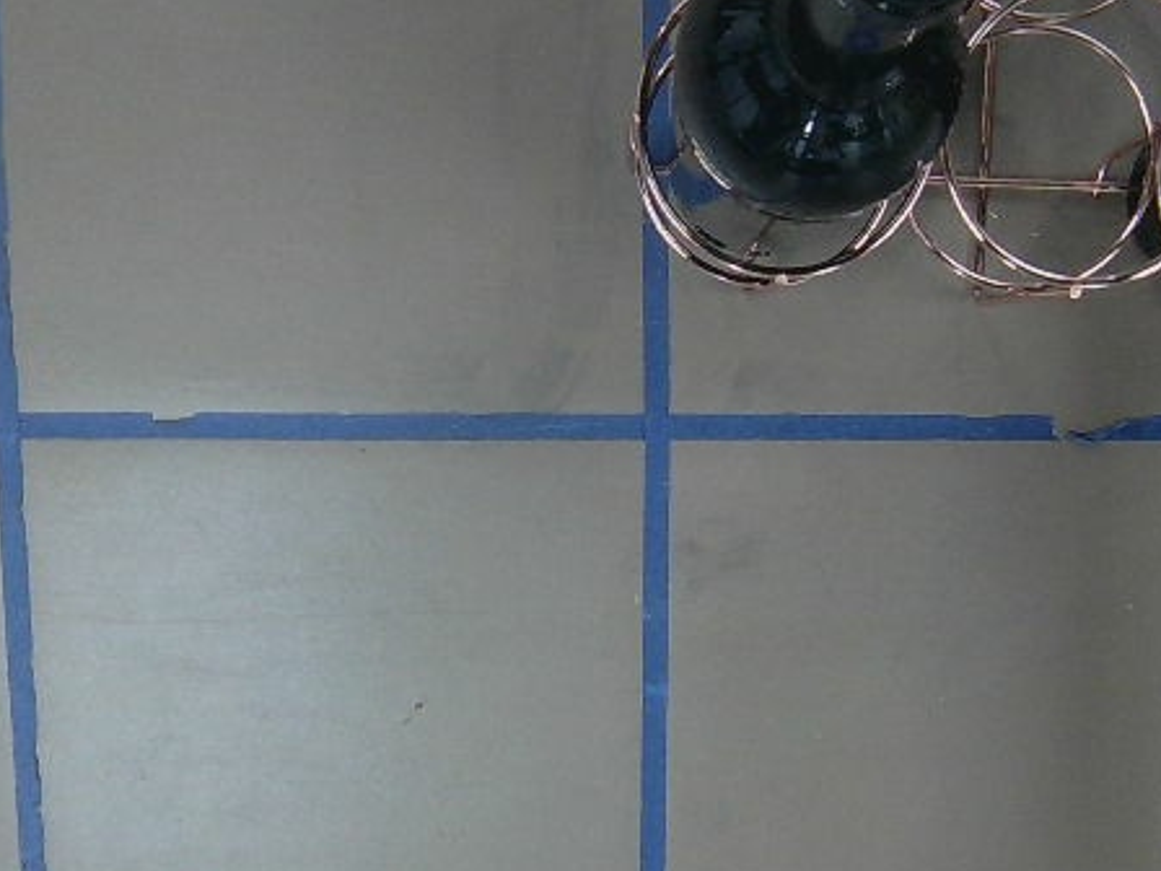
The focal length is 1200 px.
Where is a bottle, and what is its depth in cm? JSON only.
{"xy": [817, 50], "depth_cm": 25.0}
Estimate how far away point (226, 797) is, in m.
0.47
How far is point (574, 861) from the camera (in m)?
0.48
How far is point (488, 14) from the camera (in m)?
0.44
